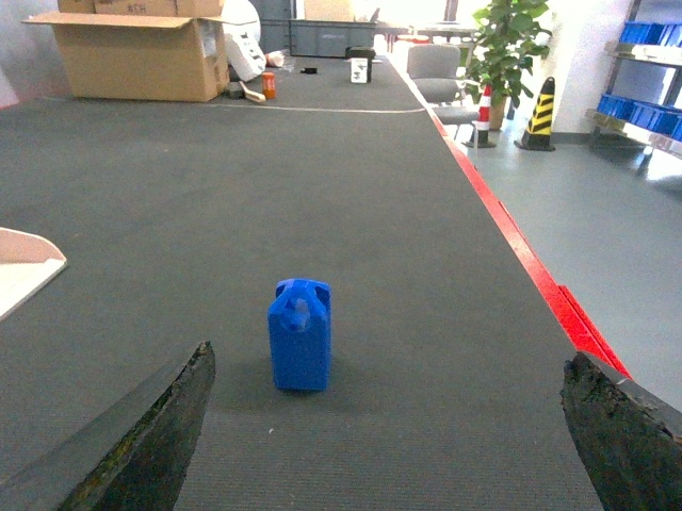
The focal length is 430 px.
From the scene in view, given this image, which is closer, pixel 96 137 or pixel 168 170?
pixel 168 170

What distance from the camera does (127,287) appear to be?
49.8cm

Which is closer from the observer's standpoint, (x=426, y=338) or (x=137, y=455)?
(x=137, y=455)

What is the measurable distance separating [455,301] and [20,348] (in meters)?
0.446

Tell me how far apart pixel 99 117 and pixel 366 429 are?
1.287 m

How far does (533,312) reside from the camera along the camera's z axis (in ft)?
1.558

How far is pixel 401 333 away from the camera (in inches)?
17.17

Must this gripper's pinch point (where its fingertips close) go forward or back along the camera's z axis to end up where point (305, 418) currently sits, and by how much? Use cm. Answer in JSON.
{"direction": "forward", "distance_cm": 24.1}

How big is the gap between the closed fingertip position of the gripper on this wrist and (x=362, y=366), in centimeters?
30.1

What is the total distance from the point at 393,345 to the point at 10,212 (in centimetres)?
65.2

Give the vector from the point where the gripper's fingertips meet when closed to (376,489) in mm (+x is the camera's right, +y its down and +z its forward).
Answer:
(10, 132, 192)

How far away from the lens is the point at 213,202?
2.397 ft

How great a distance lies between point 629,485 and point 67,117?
4.932 ft

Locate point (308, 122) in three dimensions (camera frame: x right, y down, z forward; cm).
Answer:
(-11.6, -41.7, 123.3)

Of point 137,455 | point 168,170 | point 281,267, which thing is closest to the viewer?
point 137,455

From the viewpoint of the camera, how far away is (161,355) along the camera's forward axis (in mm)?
402

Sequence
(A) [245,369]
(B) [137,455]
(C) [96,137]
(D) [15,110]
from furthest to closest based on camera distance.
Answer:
1. (D) [15,110]
2. (C) [96,137]
3. (A) [245,369]
4. (B) [137,455]

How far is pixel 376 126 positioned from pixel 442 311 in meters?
0.869

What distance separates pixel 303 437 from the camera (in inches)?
12.89

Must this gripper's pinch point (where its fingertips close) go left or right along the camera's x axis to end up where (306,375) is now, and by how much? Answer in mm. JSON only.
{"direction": "left", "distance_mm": 44}

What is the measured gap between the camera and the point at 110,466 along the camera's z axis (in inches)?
2.48

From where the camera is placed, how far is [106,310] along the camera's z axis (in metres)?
0.460

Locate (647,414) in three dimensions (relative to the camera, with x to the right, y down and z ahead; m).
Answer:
(0.054, 0.027, 0.076)

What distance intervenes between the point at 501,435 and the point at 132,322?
1.218 feet

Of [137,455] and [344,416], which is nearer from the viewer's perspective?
[137,455]

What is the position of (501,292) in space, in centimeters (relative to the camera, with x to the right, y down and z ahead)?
(18.4, 3.1, 51.1)

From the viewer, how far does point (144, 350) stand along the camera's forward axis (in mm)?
406
